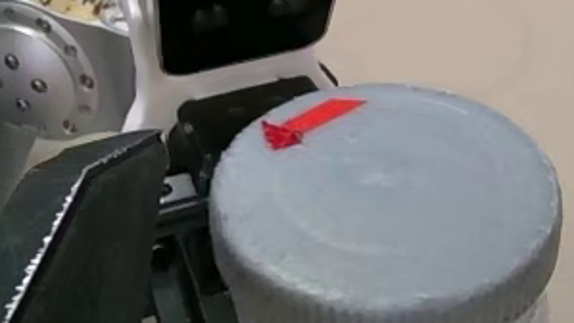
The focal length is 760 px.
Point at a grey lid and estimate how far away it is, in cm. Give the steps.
Pixel: (384, 239)
Opposite edges: (210, 201), (557, 242)
Size in pixels = sqrt((557 - 210)**2 + (242 - 201)**2) = 349 px
True size ~ 4.6 cm
Distance = focal length * true size / size in pixels = 760 * 4.6 / 349 = 10.0 cm
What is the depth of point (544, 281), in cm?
9.7
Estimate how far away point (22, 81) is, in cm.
25.6
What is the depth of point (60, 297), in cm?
6.7
